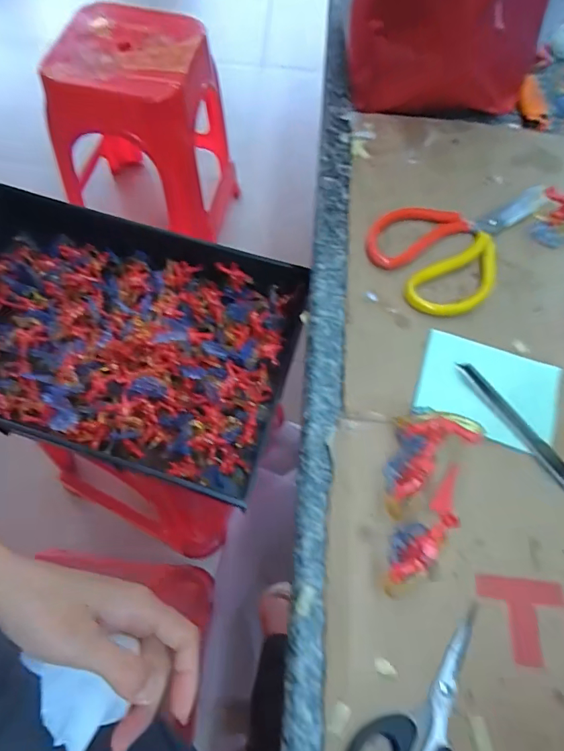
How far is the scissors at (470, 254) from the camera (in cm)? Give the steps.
Opposite edges: (367, 233), (546, 203)
Real span parallel to the image plane ≈ 15.8 cm
Apparent span = sqrt((546 - 367)^2 + (233 - 203)^2) = 181 px
Focal length ≈ 450 px
Depth = focal length * real span / apparent span = 450 * 15.8 / 181 = 39.3 cm
